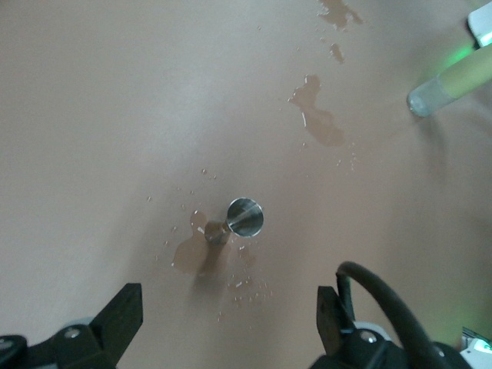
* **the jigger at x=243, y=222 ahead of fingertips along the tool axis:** 21.3 centimeters
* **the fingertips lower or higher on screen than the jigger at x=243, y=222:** lower
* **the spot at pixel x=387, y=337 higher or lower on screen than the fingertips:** lower
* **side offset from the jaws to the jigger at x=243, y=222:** 0.4 centimeters to the right
